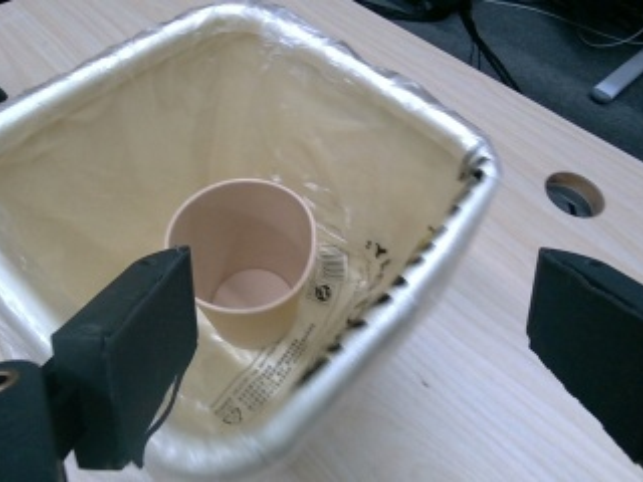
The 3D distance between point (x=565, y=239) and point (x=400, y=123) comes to 218 mm.
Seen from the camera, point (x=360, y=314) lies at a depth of 129 mm.
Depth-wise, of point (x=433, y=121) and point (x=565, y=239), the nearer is point (x=433, y=121).
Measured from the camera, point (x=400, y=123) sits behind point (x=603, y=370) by 112 mm.
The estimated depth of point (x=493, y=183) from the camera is 157 mm.
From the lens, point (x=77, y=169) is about 194 mm away.
